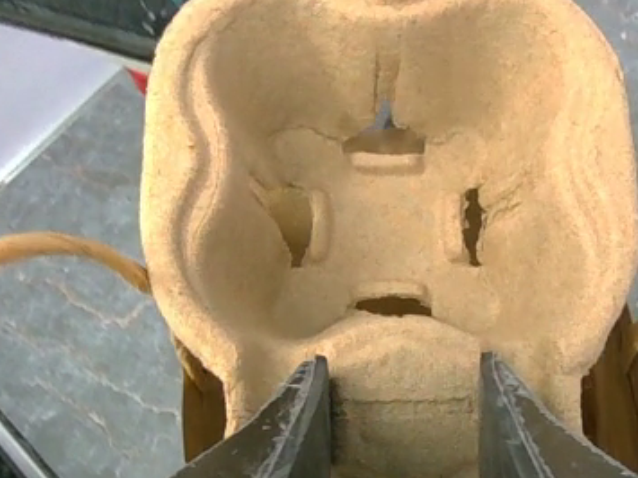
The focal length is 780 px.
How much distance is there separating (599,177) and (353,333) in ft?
0.20

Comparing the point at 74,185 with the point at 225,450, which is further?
the point at 74,185

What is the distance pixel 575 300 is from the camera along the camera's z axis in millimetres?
152

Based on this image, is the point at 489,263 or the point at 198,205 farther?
the point at 489,263

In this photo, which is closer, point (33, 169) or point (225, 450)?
point (225, 450)

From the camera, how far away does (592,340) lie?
0.15m

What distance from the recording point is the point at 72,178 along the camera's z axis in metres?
0.68

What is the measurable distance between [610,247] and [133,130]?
585 mm

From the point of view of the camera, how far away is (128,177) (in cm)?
66.0

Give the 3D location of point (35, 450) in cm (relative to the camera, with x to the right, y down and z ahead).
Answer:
(-19.1, 14.4, 54.5)

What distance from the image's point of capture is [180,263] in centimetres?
15.4

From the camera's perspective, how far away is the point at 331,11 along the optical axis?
0.556 feet

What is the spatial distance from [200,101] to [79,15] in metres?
0.05

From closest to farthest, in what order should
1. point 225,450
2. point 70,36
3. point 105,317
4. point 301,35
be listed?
1. point 225,450
2. point 301,35
3. point 70,36
4. point 105,317

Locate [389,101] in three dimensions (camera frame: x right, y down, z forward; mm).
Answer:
(17, -32, 184)

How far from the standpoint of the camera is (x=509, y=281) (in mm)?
175

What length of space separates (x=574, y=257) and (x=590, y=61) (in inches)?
1.61

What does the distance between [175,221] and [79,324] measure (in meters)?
0.47

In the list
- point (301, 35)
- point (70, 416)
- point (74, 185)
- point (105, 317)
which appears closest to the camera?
point (301, 35)

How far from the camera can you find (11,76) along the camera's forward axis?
0.76m

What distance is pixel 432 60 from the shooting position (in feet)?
0.58

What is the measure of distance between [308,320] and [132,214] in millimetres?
484

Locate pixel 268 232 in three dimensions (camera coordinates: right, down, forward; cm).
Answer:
(-1.1, -0.1, 17.7)
